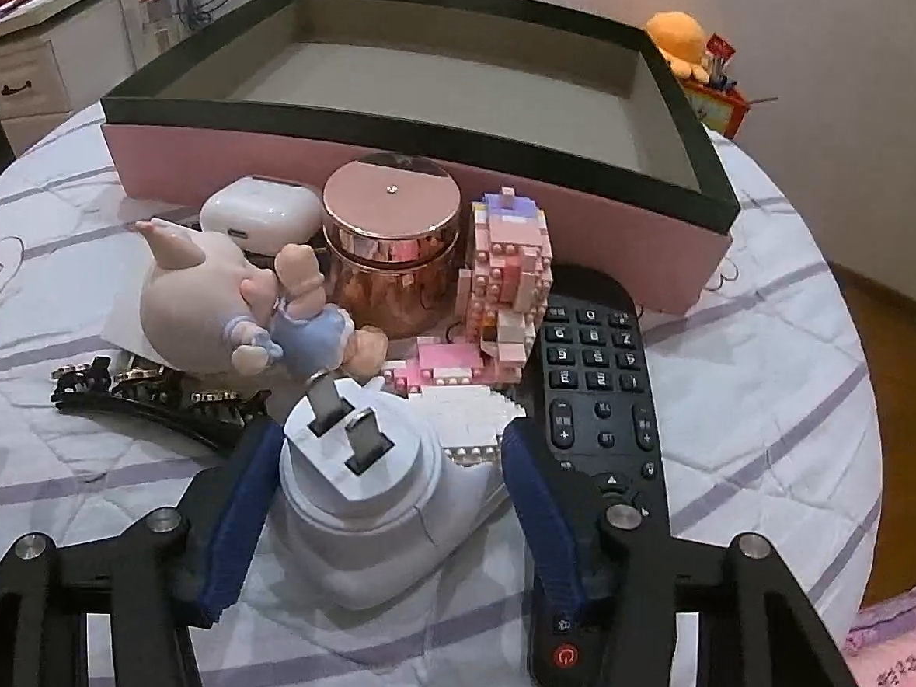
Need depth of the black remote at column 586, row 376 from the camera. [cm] 14.8 centimetres
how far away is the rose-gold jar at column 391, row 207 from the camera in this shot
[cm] 14.9 centimetres
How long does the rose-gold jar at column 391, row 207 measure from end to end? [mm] 66 millimetres
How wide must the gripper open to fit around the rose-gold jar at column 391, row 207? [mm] 41 millimetres
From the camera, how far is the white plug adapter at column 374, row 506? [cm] 9.4 centimetres
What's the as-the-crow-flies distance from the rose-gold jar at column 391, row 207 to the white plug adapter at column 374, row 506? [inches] 3.6 inches
